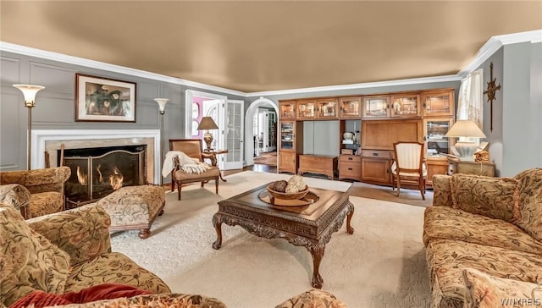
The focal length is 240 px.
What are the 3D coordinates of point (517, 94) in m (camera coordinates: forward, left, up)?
(3.02, -3.05, 0.74)

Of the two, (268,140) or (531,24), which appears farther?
(268,140)

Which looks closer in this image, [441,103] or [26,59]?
[26,59]

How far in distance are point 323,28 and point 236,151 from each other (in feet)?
16.9

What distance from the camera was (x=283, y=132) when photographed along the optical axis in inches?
264

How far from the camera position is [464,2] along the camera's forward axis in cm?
223

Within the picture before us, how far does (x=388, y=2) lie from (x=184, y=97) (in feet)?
15.5

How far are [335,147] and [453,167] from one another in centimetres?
308

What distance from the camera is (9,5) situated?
2271 millimetres

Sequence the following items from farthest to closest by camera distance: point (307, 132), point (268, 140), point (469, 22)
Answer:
point (268, 140), point (307, 132), point (469, 22)

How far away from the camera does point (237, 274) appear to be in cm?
197

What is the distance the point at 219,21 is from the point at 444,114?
4538mm

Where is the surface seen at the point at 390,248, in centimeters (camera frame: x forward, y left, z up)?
(242, -119, -94)

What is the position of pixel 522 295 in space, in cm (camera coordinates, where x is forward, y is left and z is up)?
(71, -73, -41)

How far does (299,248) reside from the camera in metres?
2.41

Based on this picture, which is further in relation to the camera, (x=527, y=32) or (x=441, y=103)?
(x=441, y=103)

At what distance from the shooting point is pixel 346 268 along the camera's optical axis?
207 cm

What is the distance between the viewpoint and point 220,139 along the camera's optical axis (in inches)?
280

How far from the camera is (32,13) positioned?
8.00 ft

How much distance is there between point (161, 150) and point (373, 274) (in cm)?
468

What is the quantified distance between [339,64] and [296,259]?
3.37 meters

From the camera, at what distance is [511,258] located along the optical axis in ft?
4.44

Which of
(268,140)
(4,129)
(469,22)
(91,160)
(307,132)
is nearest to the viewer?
(469,22)
